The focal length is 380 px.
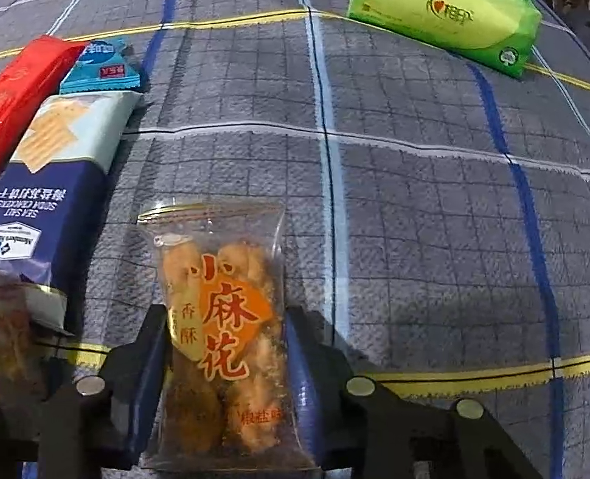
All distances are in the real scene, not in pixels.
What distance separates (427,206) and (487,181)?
0.137ft

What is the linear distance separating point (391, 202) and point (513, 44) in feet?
0.524

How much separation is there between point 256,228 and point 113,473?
102 millimetres

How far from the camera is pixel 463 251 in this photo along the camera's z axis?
0.150m

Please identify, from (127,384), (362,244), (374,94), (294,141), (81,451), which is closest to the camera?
(81,451)

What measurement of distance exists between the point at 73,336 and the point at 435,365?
5.32 inches

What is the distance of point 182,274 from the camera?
114 mm

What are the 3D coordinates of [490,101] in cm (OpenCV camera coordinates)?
(12.5, -8.1, 19.7)

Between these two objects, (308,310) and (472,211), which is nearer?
(308,310)

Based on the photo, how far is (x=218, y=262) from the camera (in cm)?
11.8

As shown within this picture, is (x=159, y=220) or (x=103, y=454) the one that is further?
(x=159, y=220)

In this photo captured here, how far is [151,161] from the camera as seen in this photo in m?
0.159

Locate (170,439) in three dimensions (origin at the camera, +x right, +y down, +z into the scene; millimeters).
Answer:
(-34, 60, 94)

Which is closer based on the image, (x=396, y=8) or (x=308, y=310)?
(x=308, y=310)

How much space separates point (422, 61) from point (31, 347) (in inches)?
9.89

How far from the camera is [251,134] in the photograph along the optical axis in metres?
0.168

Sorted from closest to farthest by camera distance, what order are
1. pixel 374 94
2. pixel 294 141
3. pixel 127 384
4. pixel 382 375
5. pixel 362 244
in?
pixel 127 384, pixel 382 375, pixel 362 244, pixel 294 141, pixel 374 94

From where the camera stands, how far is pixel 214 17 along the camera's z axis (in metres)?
0.223

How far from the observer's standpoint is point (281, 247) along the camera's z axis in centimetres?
13.2

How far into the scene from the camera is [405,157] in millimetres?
170

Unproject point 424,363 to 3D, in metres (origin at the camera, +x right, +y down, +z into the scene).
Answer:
(0.049, 0.045, 0.127)

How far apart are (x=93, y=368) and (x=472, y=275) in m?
0.152

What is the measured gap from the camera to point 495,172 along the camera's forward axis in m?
0.172
